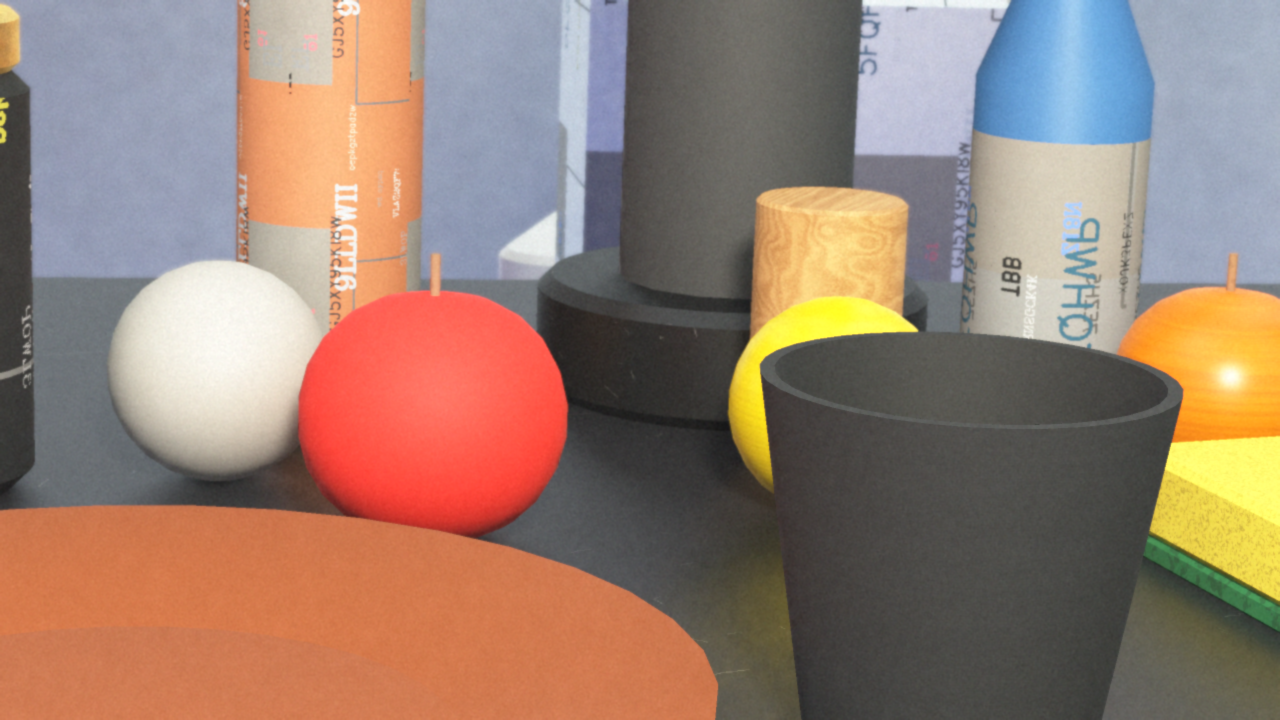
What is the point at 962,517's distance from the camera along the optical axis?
1.709 ft

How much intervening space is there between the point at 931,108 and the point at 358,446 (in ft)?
3.93

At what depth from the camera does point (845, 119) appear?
838 millimetres

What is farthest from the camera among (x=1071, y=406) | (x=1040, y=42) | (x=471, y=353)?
(x=1040, y=42)

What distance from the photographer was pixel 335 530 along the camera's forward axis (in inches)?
25.56

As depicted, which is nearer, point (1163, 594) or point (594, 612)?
point (594, 612)

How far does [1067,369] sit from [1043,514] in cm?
6.9

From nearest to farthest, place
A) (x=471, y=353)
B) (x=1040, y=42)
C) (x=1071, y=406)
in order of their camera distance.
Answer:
(x=1071, y=406) < (x=471, y=353) < (x=1040, y=42)

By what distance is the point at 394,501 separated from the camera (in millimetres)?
672

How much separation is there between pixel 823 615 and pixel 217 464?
0.23 m

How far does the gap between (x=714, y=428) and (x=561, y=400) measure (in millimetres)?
134

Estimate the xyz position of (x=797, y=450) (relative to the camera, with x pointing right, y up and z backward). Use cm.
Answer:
(3.0, -1.7, -53.7)

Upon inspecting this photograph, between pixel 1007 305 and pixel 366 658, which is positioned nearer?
pixel 366 658

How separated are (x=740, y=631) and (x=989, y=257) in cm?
19.4

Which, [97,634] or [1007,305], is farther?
[1007,305]

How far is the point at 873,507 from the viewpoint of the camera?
52.7 cm

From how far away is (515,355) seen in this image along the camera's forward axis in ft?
2.22

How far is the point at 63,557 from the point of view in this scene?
63.5cm

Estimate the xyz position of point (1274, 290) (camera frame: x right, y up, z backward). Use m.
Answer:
(0.238, 0.026, -1.058)

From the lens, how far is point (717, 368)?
811 mm

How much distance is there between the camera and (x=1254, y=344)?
2.430 ft

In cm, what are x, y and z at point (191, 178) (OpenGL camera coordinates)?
(-55.3, 22.4, -348.3)

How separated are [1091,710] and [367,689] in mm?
147
